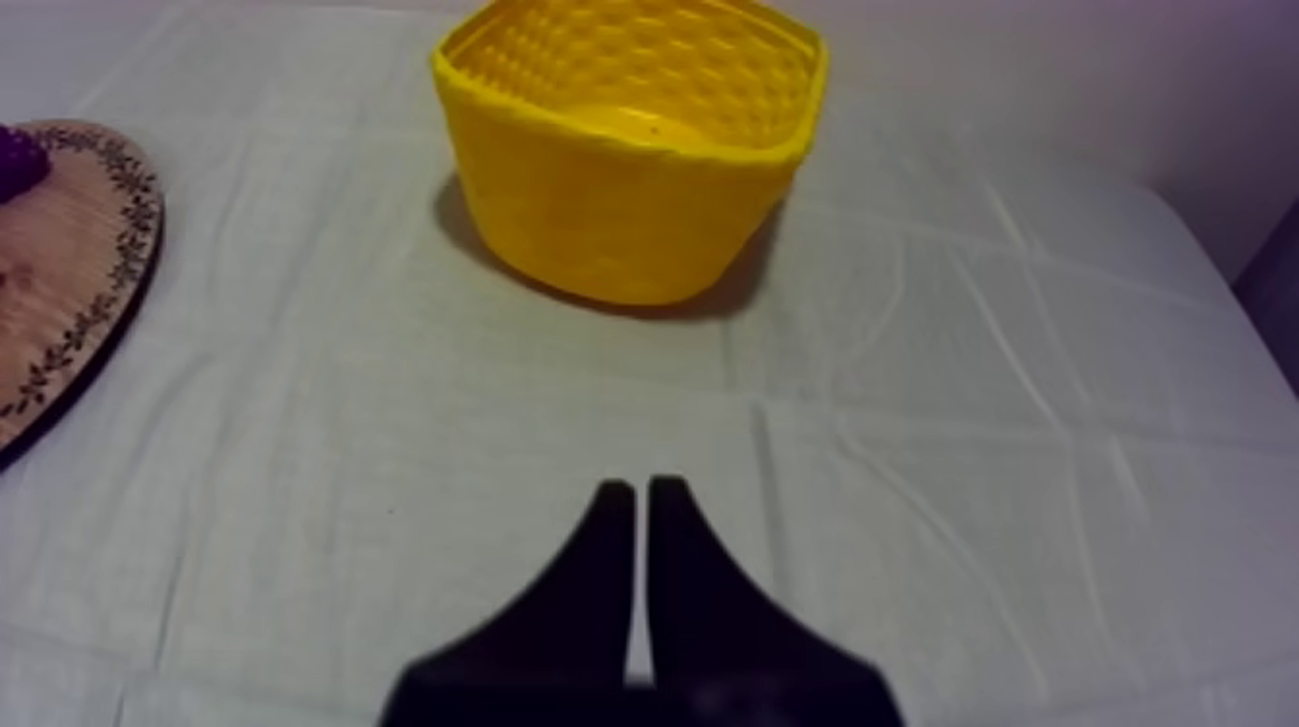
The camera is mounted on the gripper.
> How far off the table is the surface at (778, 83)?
2.6 inches.
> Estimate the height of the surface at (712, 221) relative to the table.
2.7 inches.
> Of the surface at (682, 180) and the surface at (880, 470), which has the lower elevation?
The surface at (880, 470).
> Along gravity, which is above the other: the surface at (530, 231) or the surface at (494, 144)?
The surface at (494, 144).
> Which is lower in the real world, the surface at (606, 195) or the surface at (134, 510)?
The surface at (134, 510).
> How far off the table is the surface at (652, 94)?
0.8 inches.
